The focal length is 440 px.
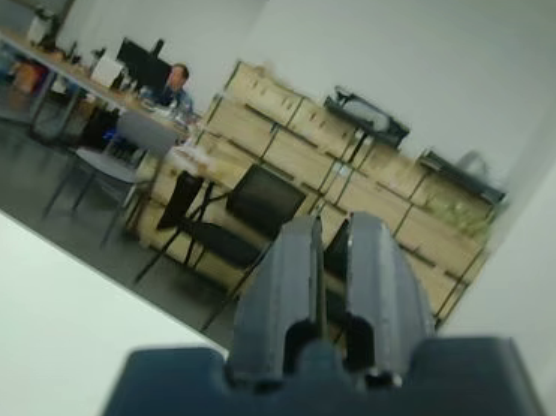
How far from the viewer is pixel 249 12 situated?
4758 mm

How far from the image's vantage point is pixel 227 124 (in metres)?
3.42

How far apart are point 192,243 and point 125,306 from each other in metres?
2.26

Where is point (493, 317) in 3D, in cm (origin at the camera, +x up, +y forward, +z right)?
(-64.3, 243.8, 126.1)

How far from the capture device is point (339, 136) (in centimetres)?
317.0

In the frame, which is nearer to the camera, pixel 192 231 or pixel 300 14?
pixel 192 231

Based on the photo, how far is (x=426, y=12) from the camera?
10.910 feet

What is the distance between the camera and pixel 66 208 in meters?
3.09

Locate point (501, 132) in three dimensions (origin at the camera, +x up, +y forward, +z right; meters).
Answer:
(0.559, 3.132, 1.630)

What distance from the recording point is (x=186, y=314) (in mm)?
2515

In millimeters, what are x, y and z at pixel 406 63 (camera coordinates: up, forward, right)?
(1082, 3324, 966)

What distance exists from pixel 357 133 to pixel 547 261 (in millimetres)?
1496

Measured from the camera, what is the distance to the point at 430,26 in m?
3.31

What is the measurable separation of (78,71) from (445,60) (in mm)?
2828

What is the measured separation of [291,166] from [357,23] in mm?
1228

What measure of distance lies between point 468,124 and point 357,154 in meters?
0.88

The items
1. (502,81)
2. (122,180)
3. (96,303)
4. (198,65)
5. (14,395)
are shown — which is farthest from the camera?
(198,65)

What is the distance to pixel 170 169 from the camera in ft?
10.19

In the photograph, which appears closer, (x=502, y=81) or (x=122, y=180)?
(x=122, y=180)

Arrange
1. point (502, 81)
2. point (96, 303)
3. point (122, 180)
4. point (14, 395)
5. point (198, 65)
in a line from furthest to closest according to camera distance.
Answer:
point (198, 65), point (502, 81), point (122, 180), point (96, 303), point (14, 395)

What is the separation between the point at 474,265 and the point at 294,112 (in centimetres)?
164.7

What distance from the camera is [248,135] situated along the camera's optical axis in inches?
132.37

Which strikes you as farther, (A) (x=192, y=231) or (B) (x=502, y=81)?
(B) (x=502, y=81)
